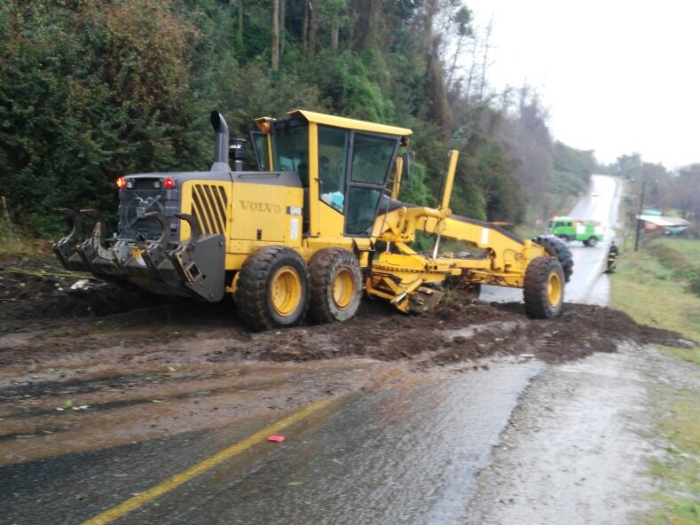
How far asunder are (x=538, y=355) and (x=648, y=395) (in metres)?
1.76

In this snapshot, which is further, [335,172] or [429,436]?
[335,172]

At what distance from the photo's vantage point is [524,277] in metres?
11.8

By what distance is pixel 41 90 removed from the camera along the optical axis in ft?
43.1

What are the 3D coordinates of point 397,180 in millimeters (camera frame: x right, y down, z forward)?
(777, -1352, 10921)

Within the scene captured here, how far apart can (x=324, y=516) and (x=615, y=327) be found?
8.96 m

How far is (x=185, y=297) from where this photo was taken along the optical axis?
864 cm

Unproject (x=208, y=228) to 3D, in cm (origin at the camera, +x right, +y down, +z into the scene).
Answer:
(-176, -42, 831)

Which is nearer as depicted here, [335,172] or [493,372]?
[493,372]

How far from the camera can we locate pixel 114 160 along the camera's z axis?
14.0 meters

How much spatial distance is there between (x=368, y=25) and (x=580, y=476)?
30833 millimetres

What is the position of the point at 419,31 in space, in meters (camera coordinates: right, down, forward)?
(4.31, -14.38, 41.21)

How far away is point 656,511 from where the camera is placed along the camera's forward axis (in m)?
4.18

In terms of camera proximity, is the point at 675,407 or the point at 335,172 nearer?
the point at 675,407

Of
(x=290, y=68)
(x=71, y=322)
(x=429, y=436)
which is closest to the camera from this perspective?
(x=429, y=436)

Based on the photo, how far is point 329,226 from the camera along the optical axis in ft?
33.0

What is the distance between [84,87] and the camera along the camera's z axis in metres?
13.9

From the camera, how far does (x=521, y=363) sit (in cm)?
838

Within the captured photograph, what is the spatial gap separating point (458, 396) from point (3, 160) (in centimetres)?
1062

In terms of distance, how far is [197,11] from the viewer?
68.8 feet

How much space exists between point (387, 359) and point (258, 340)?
5.18 ft

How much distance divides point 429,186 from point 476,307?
68.9ft

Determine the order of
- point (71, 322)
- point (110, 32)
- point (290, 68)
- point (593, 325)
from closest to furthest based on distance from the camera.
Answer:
point (71, 322), point (593, 325), point (110, 32), point (290, 68)
